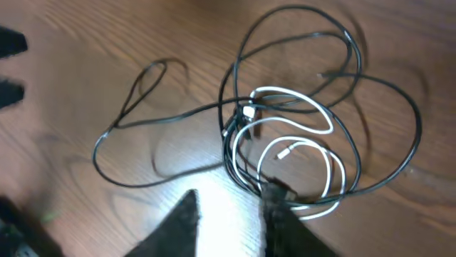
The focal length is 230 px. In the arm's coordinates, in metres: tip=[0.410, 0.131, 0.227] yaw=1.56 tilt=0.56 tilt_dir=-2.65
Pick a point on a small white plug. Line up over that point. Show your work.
Small white plug: pixel (249, 111)
Where the gripper would land: (275, 162)
Error right in the picture ≈ -0.036 m
Error up in the picture ≈ 0.071 m
Picture right, in the arm's axes = (cos(yaw), sin(yaw)) = (cos(1.56), sin(1.56)) = (0.011, 1.000)
Picture up, in the arm's axes = (-sin(yaw), cos(yaw)) = (-1.000, 0.011)
Move = error right × picture right + error up × picture up = -0.036 × (0.011, 1.000) + 0.071 × (-1.000, 0.011) = (-0.071, -0.035) m
New position = tip + move = (0.410, 0.131) + (-0.071, -0.035) = (0.339, 0.096) m
Distance to move = √((-0.071)² + (-0.035)²) = 0.079 m
Lined up already (within 0.02 m)? 0.079 ≥ 0.02, so no
